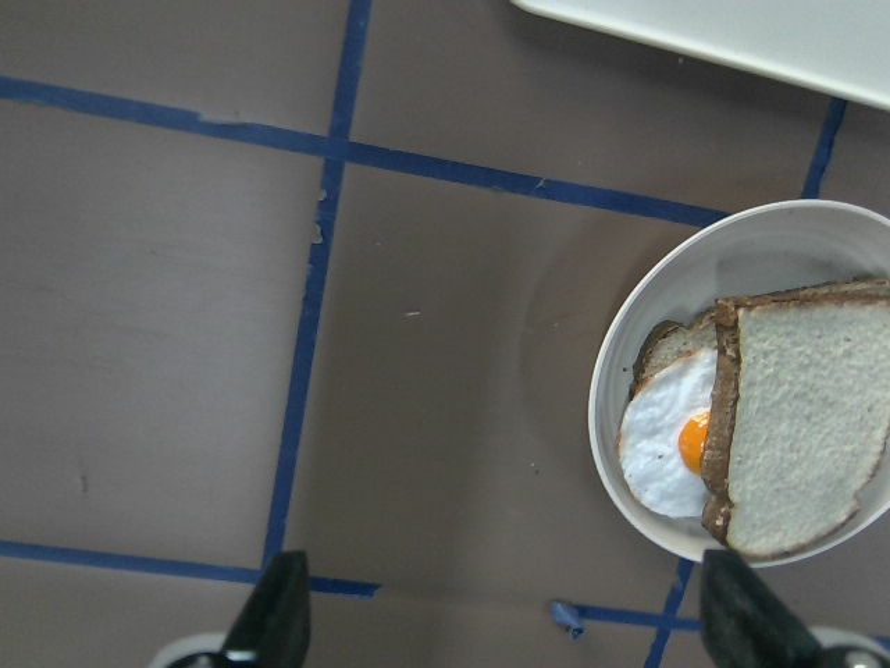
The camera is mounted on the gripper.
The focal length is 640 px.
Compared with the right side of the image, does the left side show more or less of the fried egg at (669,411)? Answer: less
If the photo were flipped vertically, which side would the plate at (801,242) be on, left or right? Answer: right
